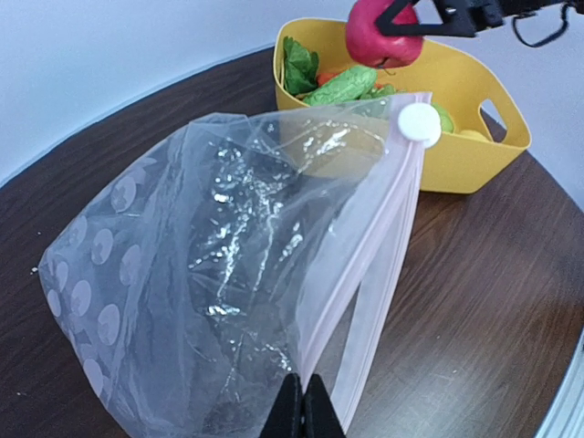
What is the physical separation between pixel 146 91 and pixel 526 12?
1.633 feet

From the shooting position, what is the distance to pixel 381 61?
0.769 ft

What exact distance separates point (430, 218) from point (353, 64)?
0.248 metres

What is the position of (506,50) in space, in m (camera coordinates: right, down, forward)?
(0.392, -0.336, 0.422)

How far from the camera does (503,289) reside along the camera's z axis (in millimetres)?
317

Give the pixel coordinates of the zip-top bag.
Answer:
(201, 274)

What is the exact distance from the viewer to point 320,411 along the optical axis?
0.069m

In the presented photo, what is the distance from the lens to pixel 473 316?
11.72 inches

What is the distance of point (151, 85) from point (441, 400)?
1.896ft

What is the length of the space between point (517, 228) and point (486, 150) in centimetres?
17.3

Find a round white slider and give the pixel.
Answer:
(421, 123)

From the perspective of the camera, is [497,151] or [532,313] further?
[532,313]

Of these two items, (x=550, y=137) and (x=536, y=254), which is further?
(x=550, y=137)

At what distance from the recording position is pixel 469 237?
34.6cm

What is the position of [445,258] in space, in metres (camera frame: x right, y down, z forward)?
(0.170, 0.035, 0.328)

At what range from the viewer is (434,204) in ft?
1.193

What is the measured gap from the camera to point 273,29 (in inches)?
19.61

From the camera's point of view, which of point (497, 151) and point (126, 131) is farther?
point (126, 131)

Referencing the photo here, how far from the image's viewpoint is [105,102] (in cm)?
38.1
